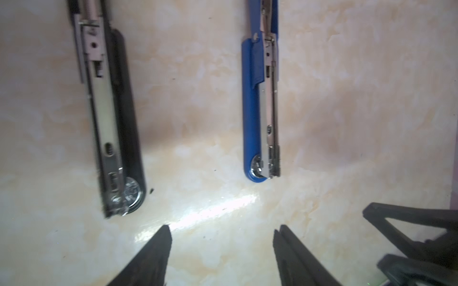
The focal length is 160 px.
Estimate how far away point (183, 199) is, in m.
0.174
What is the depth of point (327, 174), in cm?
24.1
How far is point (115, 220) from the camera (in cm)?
15.4
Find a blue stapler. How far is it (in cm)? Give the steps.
Location: (260, 48)
Endpoints: (242, 91), (276, 90)
Apparent span = √((276 − 242)² + (91 − 90)²) = 34 px
Actual span ≈ 3.7 cm
Distance from the camera = focal length × actual span ÷ apparent span = 160 × 3.7 ÷ 34 = 17.4 cm
